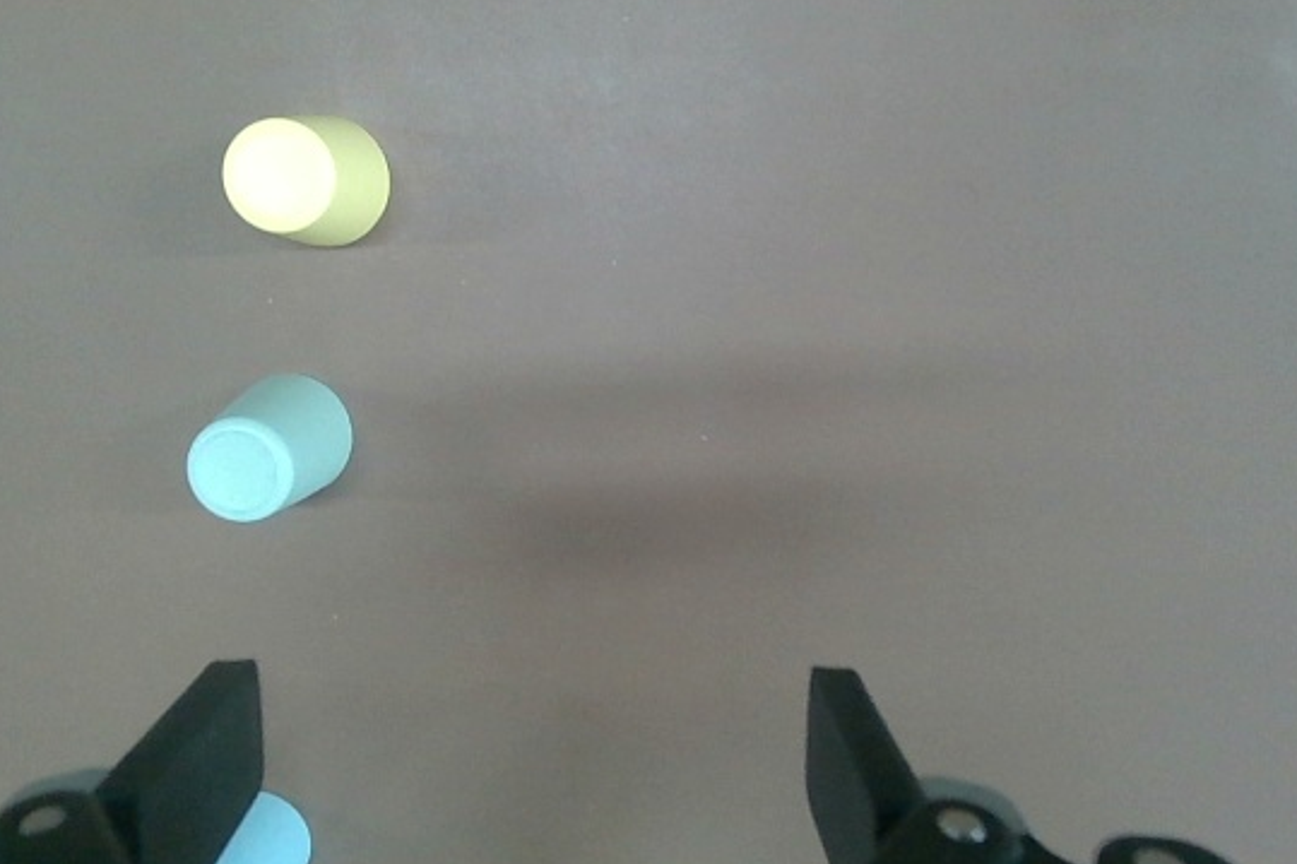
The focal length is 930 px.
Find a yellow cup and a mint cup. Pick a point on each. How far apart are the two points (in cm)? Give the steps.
Yellow cup: pixel (306, 176), depth ≈ 45.9 cm
Mint cup: pixel (280, 441), depth ≈ 47.9 cm
Difference across the image ≈ 13.4 cm
Depth difference = 47.9 − 45.9 = 2.0 cm
Total distance = √(difference across the image² + depth difference²) = √(13.4² + 2.0²) = 13.5 cm
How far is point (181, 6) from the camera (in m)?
0.526
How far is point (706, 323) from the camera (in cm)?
55.2
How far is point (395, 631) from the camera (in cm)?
58.1
